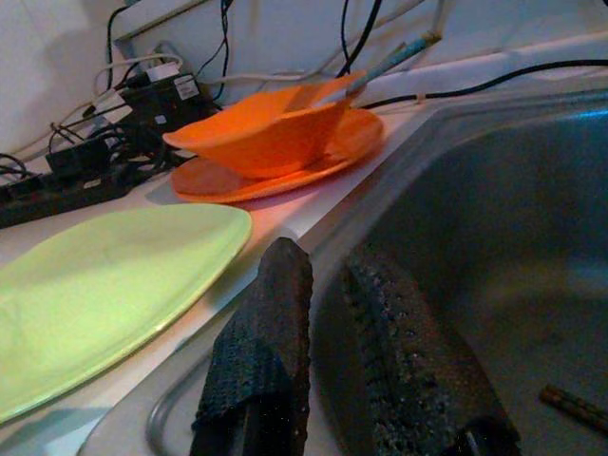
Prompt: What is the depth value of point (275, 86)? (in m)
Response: 0.548 metres.

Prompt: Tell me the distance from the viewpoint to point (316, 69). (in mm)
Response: 496 millimetres.

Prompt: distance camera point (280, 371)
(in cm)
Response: 6.1 centimetres.

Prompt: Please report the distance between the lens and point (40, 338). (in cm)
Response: 21.4 centimetres.

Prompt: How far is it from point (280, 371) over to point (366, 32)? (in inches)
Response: 15.9 inches.

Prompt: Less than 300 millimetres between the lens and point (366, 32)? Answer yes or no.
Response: No.

